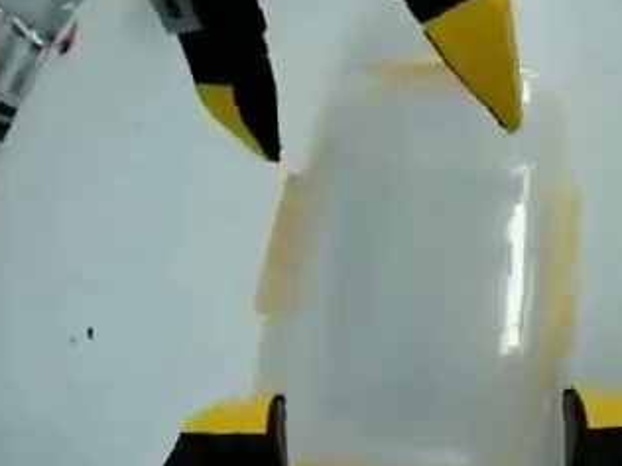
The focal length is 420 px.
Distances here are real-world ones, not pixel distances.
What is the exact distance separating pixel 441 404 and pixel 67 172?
1.583 ft

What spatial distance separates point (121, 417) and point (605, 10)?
46.8cm

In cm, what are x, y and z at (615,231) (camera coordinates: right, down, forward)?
(14.8, 0.1, 16.7)

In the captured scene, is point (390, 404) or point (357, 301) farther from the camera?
point (357, 301)

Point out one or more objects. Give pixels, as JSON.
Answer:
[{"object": "clear plastic container", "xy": [414, 299]}]

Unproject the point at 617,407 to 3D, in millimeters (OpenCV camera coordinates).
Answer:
(67, 43, 72)

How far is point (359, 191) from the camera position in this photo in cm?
24.5

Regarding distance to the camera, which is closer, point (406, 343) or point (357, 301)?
point (406, 343)

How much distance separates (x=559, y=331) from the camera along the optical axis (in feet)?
0.550

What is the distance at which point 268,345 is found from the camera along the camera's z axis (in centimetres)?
24.0

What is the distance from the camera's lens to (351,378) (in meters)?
0.210

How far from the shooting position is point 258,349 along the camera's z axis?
243 mm

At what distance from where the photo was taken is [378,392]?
0.201 meters

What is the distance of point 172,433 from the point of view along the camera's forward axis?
256 mm

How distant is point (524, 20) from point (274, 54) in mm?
202

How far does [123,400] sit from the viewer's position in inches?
11.33

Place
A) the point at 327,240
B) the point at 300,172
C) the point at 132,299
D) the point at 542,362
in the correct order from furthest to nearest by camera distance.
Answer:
the point at 132,299
the point at 300,172
the point at 327,240
the point at 542,362

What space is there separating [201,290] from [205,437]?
199 mm
